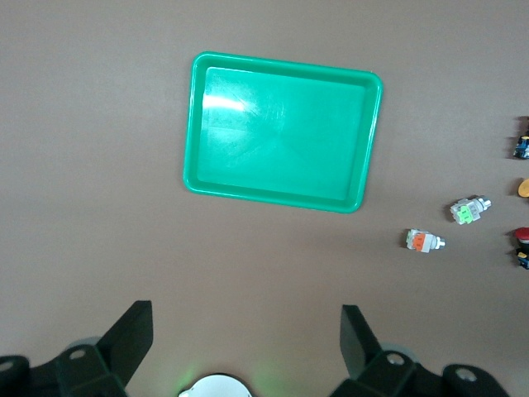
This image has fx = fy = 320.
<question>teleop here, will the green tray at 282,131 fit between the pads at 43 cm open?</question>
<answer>Yep</answer>
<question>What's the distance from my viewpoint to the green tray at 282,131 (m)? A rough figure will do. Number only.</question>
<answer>0.60</answer>
